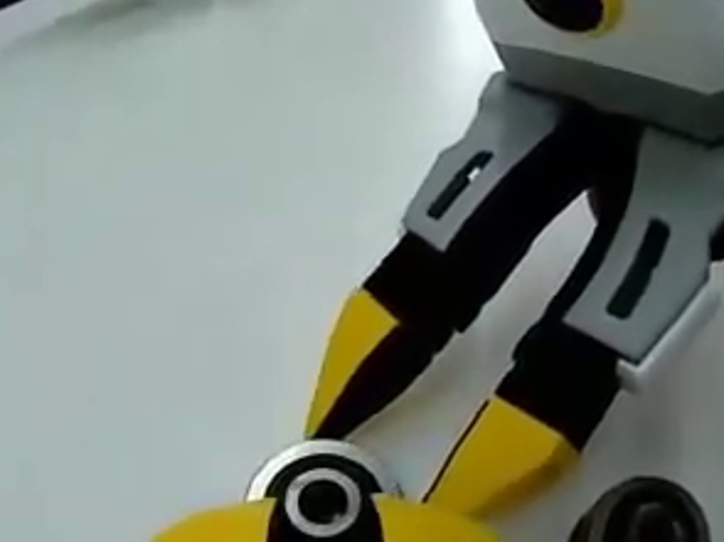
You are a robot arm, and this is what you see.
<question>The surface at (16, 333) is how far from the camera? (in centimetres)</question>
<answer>19.0 centimetres.</answer>
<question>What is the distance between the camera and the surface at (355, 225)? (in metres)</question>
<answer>0.243 metres.</answer>
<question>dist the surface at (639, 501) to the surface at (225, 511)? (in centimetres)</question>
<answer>11.1 centimetres.</answer>
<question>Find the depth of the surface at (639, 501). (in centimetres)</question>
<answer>12.3 centimetres.</answer>
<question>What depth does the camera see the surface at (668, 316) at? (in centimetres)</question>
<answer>10.1 centimetres.</answer>
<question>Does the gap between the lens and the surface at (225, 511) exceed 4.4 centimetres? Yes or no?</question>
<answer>Yes.</answer>
